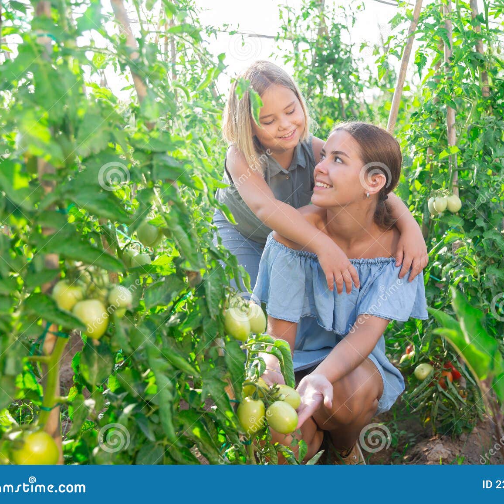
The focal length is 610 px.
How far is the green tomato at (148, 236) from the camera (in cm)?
99.7
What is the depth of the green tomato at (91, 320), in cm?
84.4
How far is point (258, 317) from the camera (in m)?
1.103
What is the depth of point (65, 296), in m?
0.851
